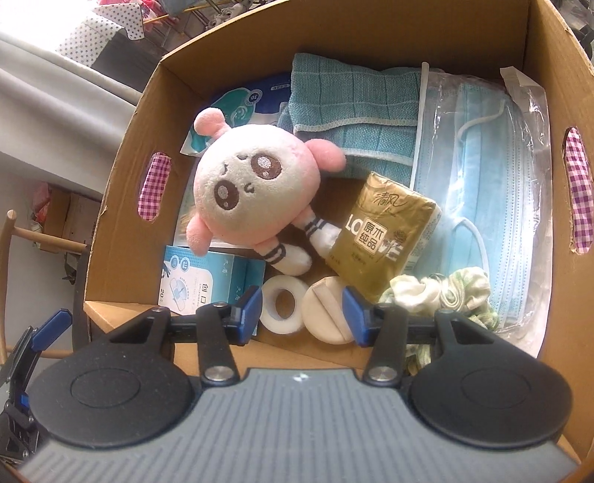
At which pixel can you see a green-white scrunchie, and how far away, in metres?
(446,294), 0.138 metres

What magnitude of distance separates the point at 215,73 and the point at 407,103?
20.8 cm

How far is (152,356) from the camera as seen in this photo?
0.06 meters

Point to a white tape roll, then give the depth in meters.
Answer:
(284, 308), 0.230 meters

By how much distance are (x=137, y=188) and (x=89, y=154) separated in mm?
1080

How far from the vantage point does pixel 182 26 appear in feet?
5.07

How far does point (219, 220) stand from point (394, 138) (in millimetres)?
148

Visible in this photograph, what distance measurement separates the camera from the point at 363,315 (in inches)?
4.23

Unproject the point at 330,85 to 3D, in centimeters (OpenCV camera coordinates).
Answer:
(2.7, -13.0, 22.0)

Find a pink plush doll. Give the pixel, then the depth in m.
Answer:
(245, 190), 0.184 m

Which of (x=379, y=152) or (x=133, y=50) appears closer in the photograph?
(x=379, y=152)

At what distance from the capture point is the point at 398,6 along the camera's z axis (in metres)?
0.14

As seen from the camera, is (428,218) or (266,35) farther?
(266,35)

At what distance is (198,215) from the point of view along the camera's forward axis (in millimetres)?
213

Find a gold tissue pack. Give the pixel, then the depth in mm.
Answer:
(382, 230), 173 mm

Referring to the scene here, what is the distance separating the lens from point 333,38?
0.638 feet

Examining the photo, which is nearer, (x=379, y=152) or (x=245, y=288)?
(x=379, y=152)

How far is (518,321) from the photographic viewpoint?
5.60 inches

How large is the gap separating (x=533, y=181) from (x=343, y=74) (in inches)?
7.21

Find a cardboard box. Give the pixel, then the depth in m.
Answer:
(123, 156), 0.246 m

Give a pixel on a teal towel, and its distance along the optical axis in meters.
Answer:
(353, 100), 0.217 meters

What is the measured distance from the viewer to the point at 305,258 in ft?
0.72

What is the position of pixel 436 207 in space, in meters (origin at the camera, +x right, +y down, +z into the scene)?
(0.083, -0.016, 0.155)
